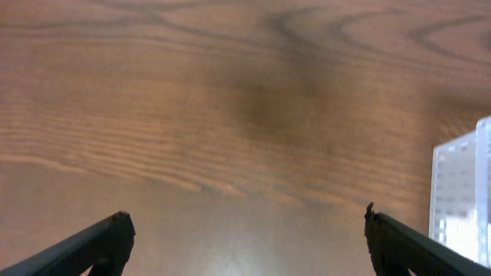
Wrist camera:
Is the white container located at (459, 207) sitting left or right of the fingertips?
right
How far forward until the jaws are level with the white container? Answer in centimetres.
11.8
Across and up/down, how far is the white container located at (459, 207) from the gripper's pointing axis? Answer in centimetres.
20.9 right; 9.5 down
